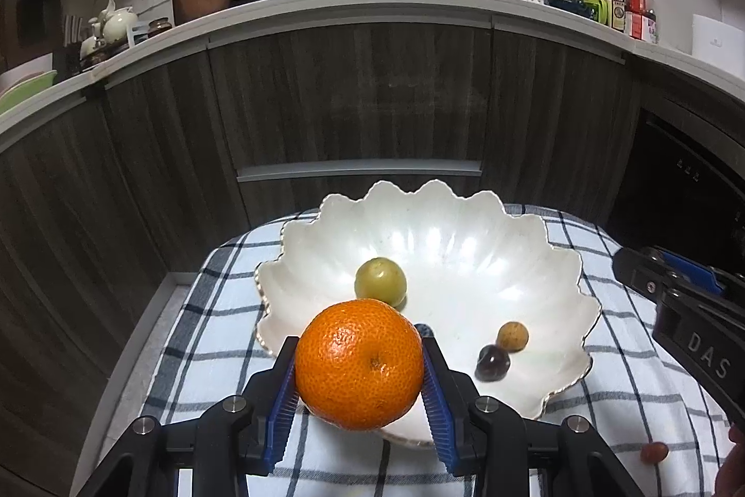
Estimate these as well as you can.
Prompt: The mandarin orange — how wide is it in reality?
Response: ~4.0 centimetres

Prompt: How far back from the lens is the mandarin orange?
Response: ~8.9 centimetres

